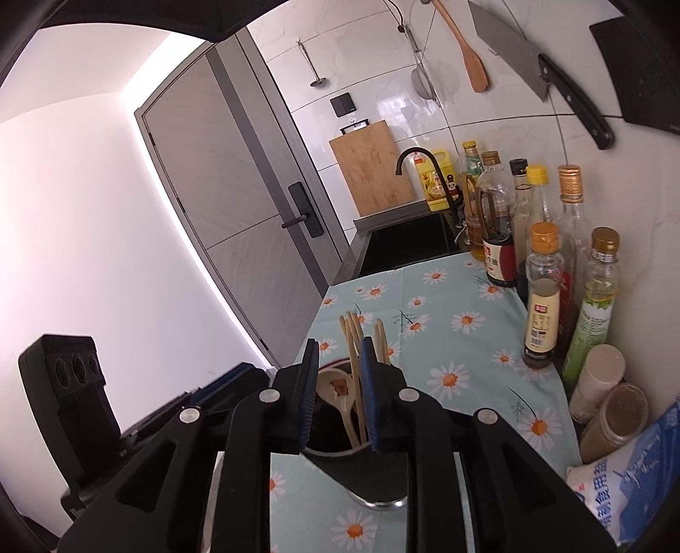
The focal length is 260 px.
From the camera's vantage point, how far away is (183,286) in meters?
1.402

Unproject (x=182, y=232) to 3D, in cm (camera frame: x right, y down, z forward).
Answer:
(-98.1, -31.6, 142.3)

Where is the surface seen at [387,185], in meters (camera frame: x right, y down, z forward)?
(0.209, -0.403, 1.026)

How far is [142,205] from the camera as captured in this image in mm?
1177

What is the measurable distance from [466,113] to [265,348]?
1.815 meters

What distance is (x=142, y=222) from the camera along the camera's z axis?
3.867ft

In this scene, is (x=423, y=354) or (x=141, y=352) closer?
(x=423, y=354)

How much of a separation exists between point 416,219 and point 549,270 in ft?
2.716

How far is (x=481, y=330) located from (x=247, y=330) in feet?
5.373

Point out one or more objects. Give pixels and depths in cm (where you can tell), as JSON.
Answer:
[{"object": "pale ceramic spoon", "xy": [337, 389], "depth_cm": 23.8}, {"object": "blue-and-white bag", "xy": [628, 480]}]

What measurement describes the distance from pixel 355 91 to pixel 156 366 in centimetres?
164.7

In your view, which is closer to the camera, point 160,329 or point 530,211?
point 530,211

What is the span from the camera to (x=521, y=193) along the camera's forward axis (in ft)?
1.014

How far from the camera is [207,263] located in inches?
59.75

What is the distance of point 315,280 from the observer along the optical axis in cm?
141.3

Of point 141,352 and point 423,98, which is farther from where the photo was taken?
point 141,352

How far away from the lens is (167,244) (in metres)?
1.331

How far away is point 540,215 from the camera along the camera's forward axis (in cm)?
26.4
